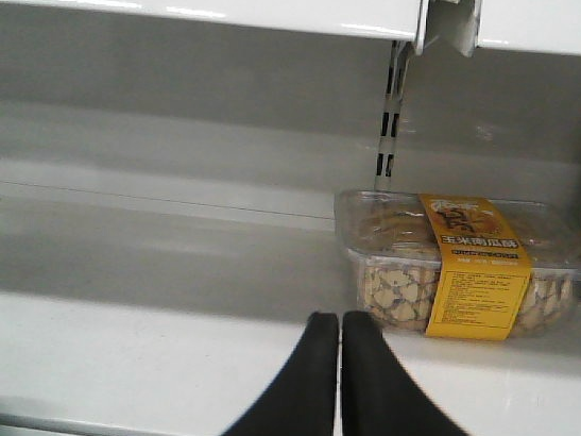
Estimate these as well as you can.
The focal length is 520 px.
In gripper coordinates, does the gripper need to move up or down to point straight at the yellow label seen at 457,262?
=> Go down.
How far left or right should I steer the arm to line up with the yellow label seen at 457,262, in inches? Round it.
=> Something like 4 in right.
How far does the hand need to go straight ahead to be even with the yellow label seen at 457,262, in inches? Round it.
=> 11 in ahead.
